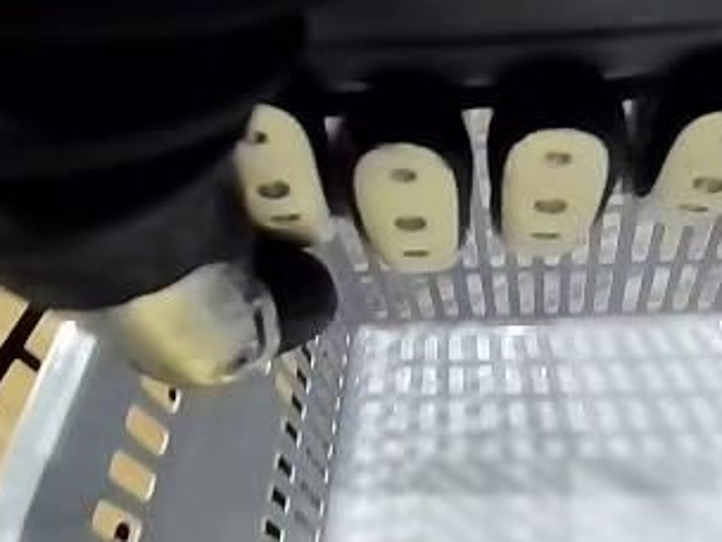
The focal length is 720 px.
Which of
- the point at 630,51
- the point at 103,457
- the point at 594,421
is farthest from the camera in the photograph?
the point at 594,421

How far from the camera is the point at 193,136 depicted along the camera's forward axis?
0.206 ft

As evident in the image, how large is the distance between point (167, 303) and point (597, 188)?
5.2 cm

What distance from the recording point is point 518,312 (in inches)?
15.65

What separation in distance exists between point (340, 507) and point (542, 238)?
0.949 ft

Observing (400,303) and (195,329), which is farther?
(400,303)

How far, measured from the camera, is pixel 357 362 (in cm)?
40.2

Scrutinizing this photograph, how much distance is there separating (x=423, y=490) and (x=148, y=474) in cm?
17.2

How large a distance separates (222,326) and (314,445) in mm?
274

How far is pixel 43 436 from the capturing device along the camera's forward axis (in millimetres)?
184

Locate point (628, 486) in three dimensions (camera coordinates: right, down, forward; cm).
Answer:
(12.8, 10.3, 33.5)

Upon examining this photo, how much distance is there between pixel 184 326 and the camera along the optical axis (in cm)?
8.7

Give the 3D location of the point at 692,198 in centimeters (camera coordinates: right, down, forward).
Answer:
(4.2, -0.9, 8.8)

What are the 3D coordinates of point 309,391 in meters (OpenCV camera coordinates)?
(-0.025, 0.060, 0.360)

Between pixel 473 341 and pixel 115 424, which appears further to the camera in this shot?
pixel 473 341

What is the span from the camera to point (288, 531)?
318mm

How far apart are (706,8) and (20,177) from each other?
0.066 meters

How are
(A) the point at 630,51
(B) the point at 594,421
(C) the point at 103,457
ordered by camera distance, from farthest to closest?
1. (B) the point at 594,421
2. (C) the point at 103,457
3. (A) the point at 630,51

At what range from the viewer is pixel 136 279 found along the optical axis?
0.076 meters

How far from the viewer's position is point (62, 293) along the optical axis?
0.242 feet

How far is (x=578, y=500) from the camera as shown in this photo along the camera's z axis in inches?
13.26

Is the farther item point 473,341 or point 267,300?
point 473,341

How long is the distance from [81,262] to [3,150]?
16mm
